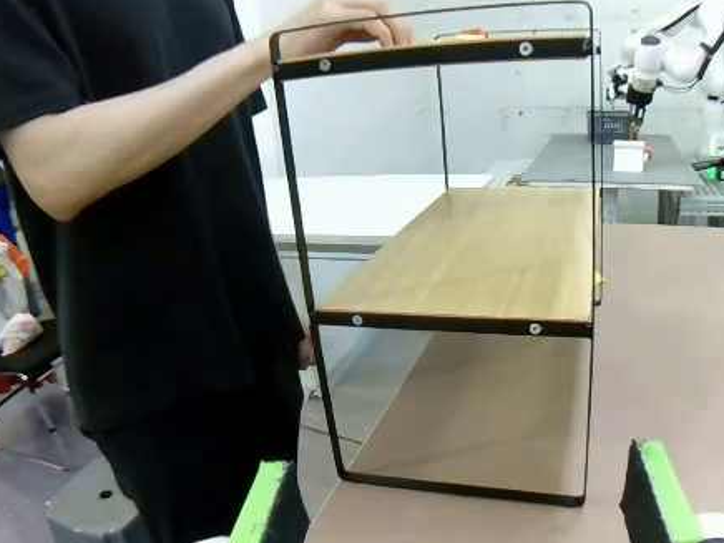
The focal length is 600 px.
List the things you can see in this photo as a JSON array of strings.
["person in black clothes", "rack with wooden shelves and a black metal frame", "brownish table", "black gripper fingers with green strips", "white robot arms", "grey table", "dark crate", "grey stool", "white wall"]

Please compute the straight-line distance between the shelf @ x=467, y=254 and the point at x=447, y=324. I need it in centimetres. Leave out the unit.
12.6

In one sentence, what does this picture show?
A person dressed in black rests a hand on a two-tier rack with wooden shelves and a black metal frame, standing on a table in a room with robot arms.

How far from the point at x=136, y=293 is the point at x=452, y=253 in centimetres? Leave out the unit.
32.3

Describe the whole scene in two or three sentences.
A person in black clothes stands beside a table with one hand on top of a small rack that has a black metal frame and wooden shelves. Two black gripper fingers with bright green strips show at the bottom of the view. In the background there are white robot arms, a grey table and a pale wall.

